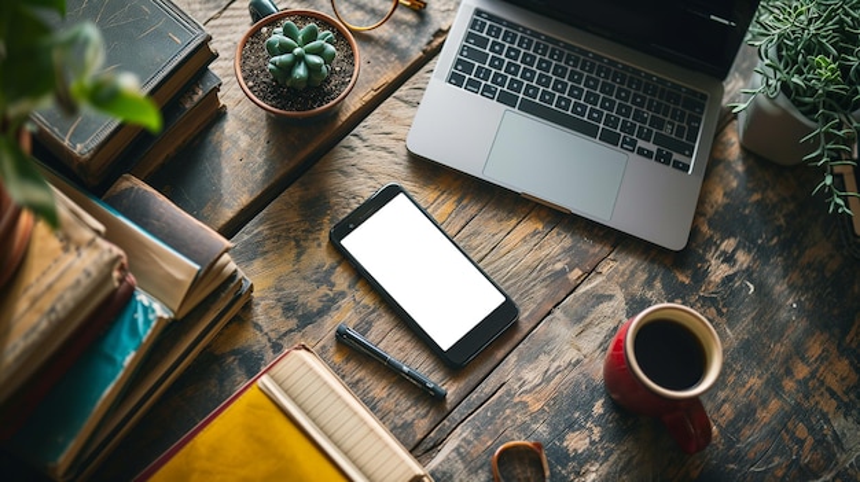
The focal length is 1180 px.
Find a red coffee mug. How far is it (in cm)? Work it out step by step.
Pixel: (666, 370)
Edges: (647, 309), (691, 452)
Apparent size = √((691 - 647)² + (452 - 309)²) = 150 px
Real size ≈ 12.0 cm
Depth = focal length × real size / apparent size = 1180 × 12.0 / 150 = 94.4 cm
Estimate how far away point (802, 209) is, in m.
1.082
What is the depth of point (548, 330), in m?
1.029
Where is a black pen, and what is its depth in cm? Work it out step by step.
Pixel: (388, 360)
Edges: (338, 328), (444, 396)
Apparent size = √((444 - 338)² + (396 - 328)²) = 126 px
Real size ≈ 10.7 cm
Depth = focal length × real size / apparent size = 1180 × 10.7 / 126 = 100.2 cm
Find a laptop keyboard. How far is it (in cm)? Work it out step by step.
Pixel: (580, 89)
Edges: (462, 46), (698, 133)
Apparent size = √((698 - 462)² + (133 - 46)²) = 252 px
Real size ≈ 23.0 cm
Depth = focal length × real size / apparent size = 1180 × 23.0 / 252 = 107.7 cm
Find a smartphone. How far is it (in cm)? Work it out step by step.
Pixel: (425, 275)
Edges: (356, 208), (491, 341)
Apparent size = √((491 - 356)² + (341 - 208)²) = 190 px
Real size ≈ 16.4 cm
Depth = focal length × real size / apparent size = 1180 × 16.4 / 190 = 101.9 cm
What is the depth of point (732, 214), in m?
1.075
